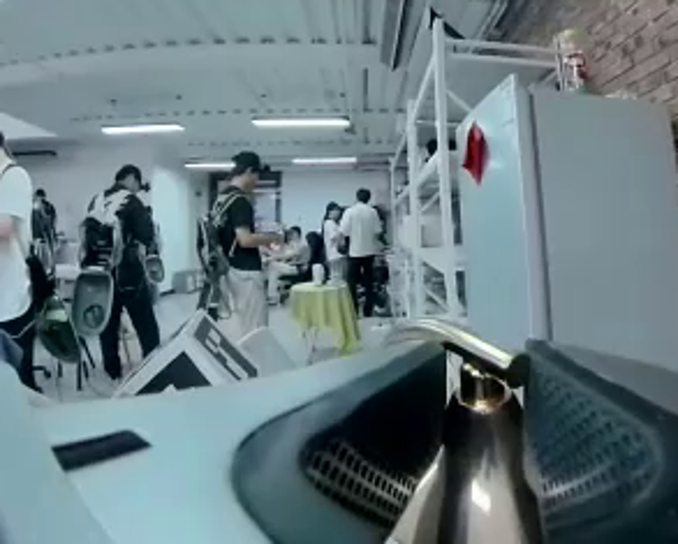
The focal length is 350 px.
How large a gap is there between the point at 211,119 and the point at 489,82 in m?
4.11

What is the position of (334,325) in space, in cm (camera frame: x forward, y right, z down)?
(351.4, -5.0, 49.8)

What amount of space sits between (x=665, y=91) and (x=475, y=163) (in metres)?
0.69

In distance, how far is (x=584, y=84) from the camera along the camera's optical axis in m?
0.65

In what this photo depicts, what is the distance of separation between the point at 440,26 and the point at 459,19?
99.6 centimetres

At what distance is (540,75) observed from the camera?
1.23 meters

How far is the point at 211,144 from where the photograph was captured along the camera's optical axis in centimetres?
517.7

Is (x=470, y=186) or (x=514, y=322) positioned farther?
(x=470, y=186)

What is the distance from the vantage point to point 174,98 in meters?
4.31

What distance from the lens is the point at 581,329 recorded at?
71.4 cm

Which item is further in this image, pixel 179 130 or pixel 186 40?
pixel 179 130

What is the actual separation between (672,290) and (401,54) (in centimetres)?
276.3

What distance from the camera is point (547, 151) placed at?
0.66 m

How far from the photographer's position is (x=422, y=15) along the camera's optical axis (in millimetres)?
1979

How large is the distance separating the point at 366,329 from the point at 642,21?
407.7 cm

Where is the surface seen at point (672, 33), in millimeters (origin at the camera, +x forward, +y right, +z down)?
(555, 969, -698)

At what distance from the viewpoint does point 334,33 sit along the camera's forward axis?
2791mm

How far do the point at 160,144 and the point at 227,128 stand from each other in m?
1.50

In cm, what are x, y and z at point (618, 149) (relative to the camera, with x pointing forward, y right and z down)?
(64.5, 68.9, -28.4)

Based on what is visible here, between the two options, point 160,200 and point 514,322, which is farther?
point 160,200

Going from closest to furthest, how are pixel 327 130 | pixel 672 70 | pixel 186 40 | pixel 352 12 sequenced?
pixel 672 70
pixel 352 12
pixel 186 40
pixel 327 130

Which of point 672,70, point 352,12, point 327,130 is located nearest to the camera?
point 672,70

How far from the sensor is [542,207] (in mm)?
678
